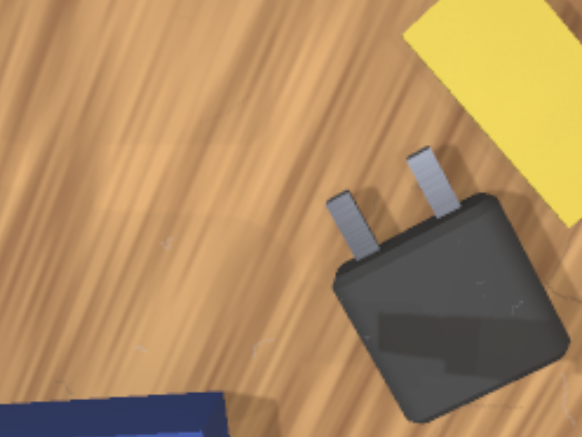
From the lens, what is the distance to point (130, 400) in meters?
0.229

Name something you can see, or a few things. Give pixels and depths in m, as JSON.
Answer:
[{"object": "block", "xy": [533, 88], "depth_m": 0.190}, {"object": "charger", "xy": [444, 299], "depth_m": 0.197}]

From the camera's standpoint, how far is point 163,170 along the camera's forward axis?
22.0 cm

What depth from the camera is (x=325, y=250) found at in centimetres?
21.8

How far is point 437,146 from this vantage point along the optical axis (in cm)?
21.0

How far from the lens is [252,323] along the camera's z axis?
224mm

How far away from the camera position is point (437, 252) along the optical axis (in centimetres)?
19.5

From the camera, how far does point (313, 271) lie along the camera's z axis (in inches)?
8.64
